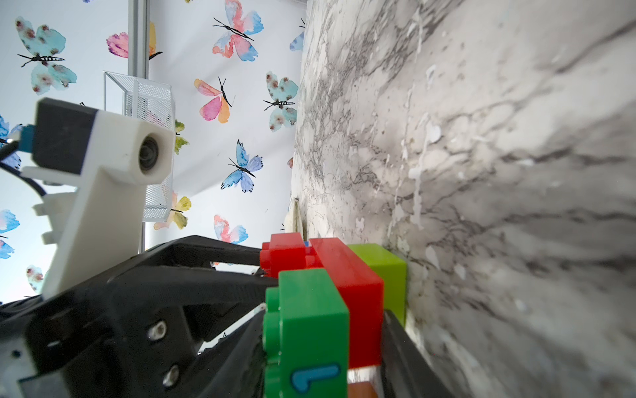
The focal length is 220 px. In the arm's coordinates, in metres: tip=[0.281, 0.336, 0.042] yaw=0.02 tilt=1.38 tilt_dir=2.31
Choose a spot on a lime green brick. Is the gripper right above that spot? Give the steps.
Lime green brick: at (385, 263)
Where the gripper would land: (321, 325)
Gap right in the image ≈ 0.010 m
Gap up in the image ≈ 0.024 m
Image right, in the arm's axes = (cos(yaw), sin(yaw)) = (cos(0.02), sin(0.02)) = (1.000, 0.020)
Image up, in the arm's axes = (-sin(yaw), cos(yaw)) = (-0.020, 1.000)
Move = gap right × image right + gap up × image up = 0.010 × (1.000, 0.020) + 0.024 × (-0.020, 1.000) = (0.010, 0.024) m
Target = tip + move = (0.281, 0.336) + (0.010, 0.024) = (0.291, 0.360) m
Length of the move = √(0.010² + 0.024²) = 0.026 m
Lined up (within 0.02 m)? 0.026 ≥ 0.02, so no
